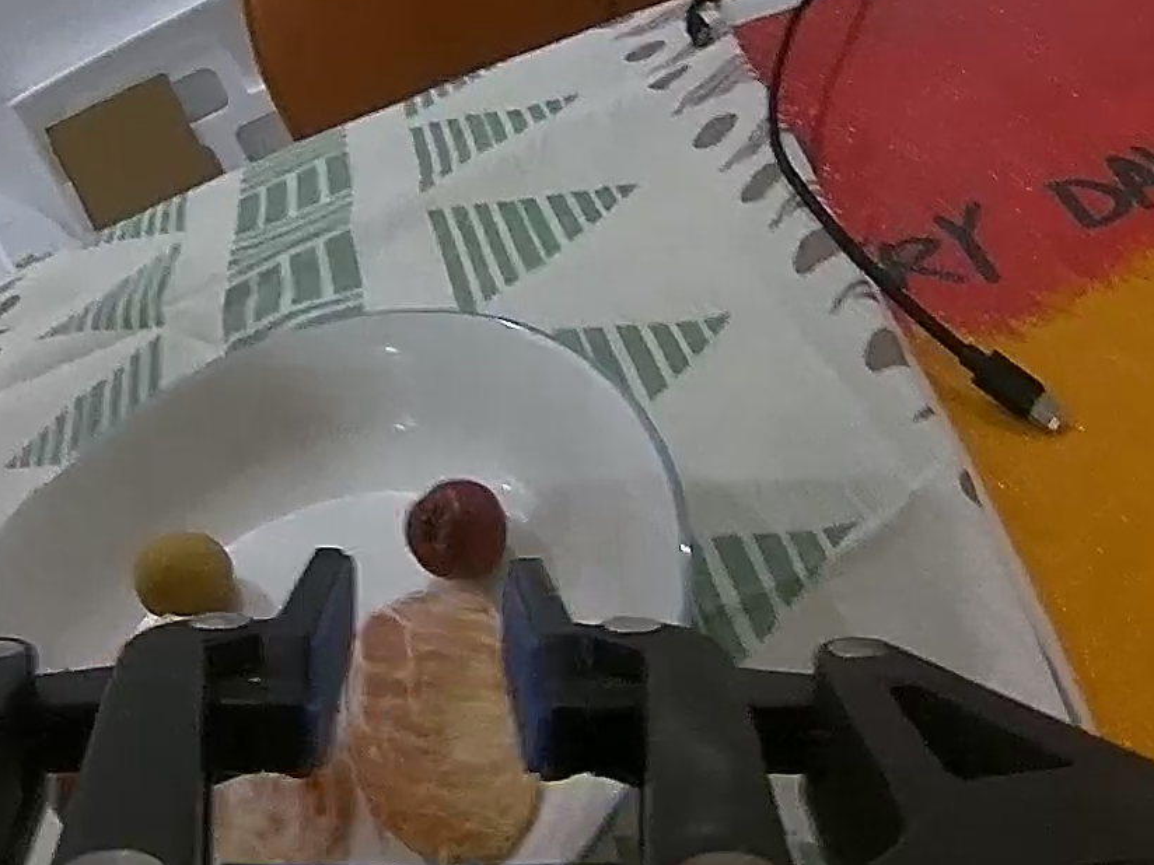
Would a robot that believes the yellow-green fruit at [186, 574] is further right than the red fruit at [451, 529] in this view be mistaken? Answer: yes
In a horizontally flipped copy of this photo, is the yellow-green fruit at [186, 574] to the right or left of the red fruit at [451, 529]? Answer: right
